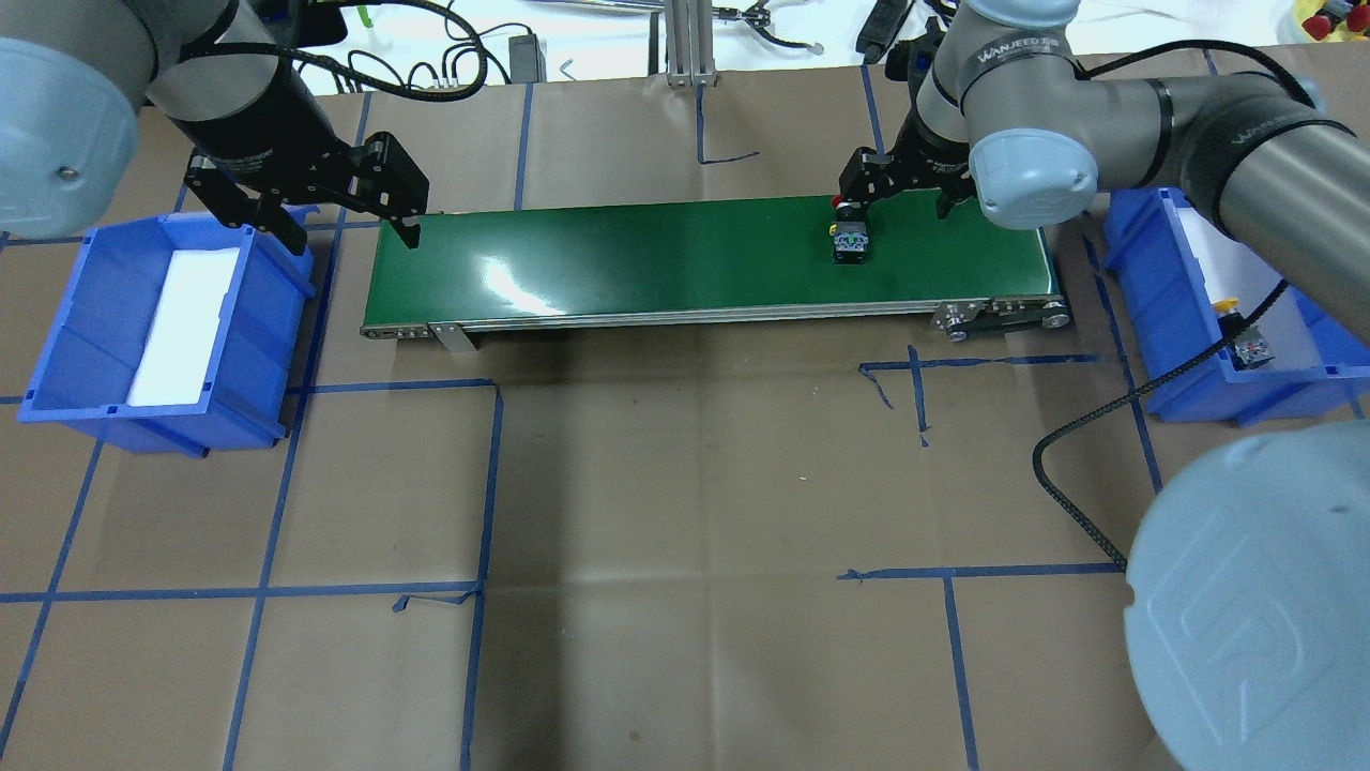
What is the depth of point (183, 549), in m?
0.832
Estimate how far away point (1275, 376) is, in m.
0.708
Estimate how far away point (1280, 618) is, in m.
0.211
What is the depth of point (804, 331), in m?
0.902
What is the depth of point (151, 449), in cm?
86.9
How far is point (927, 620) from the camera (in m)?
0.759
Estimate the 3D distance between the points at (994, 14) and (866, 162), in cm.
20.4
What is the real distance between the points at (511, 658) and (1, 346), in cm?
79.4
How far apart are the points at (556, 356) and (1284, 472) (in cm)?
76.7
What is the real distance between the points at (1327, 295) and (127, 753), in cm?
104.8
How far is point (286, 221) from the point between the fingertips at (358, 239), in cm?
5.1
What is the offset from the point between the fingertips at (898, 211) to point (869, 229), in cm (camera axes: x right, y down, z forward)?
-2.0, 1.0, 4.6
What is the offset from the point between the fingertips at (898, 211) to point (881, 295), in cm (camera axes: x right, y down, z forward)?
-1.4, 8.9, 2.0
